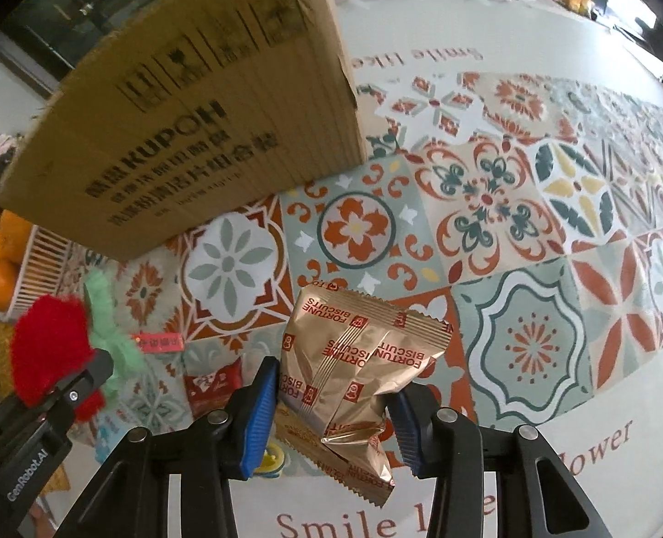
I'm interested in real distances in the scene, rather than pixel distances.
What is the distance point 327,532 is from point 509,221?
238 mm

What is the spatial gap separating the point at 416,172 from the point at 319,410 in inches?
6.24

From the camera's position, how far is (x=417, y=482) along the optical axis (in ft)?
0.41

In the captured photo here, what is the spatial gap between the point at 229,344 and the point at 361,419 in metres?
0.12

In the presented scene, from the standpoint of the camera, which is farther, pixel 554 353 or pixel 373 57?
pixel 373 57

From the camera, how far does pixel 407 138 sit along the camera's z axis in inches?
7.46

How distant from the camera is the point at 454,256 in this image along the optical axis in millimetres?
159

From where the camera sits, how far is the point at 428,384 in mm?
142

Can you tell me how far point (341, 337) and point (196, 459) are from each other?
6.5cm

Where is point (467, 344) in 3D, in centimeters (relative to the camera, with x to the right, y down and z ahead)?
(7.7, 4.2, 14.4)

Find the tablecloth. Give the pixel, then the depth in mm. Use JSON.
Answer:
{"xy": [510, 203], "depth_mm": 160}

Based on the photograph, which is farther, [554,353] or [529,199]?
[529,199]

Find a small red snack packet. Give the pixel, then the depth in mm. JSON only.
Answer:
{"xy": [212, 382], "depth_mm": 150}

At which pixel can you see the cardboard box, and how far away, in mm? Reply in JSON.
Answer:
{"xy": [180, 125], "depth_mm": 110}

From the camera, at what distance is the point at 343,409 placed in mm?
85

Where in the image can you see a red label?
[159, 343]

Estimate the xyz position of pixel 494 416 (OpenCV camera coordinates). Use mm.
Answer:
(95, 83, 127)

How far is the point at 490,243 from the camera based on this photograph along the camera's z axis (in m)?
0.16

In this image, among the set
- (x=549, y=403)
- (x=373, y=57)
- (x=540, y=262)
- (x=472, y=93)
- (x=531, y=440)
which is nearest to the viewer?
(x=531, y=440)

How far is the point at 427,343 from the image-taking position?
9.4 centimetres

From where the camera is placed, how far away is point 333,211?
184mm
